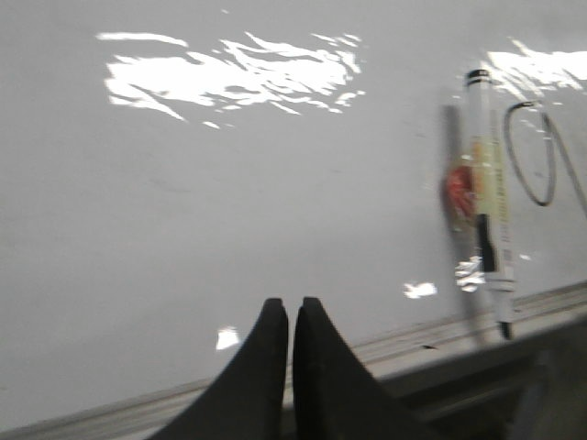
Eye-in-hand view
The picture puts the marker at <486, 183> at a depth of 22.7 cm.
The picture puts the spot at pixel <362, 154> at a depth of 23.6 cm.
The camera sees the spot at pixel <571, 102> at a depth of 30.3 cm.
